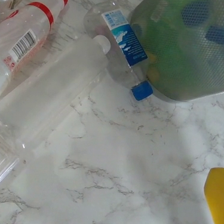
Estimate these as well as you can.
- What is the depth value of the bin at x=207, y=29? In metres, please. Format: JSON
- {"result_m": 0.307}
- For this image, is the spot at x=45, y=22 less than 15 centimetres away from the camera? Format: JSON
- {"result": false}
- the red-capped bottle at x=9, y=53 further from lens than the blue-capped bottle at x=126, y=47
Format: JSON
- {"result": false}
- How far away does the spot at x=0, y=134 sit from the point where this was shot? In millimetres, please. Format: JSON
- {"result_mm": 267}
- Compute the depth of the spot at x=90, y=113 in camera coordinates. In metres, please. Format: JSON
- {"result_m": 0.355}
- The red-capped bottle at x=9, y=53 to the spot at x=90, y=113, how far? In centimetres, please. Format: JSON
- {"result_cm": 15.2}
